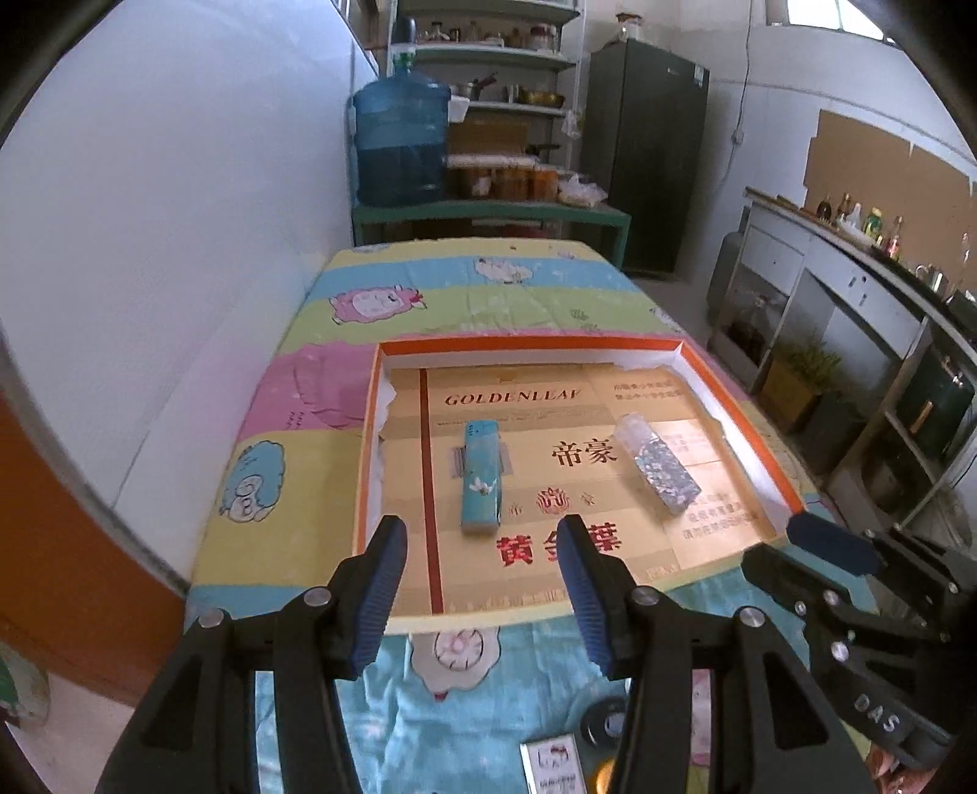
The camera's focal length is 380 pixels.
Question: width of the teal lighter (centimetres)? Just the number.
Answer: 2.3

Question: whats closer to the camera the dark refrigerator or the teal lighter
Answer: teal lighter

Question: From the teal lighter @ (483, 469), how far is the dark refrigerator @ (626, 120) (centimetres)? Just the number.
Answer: 209.5

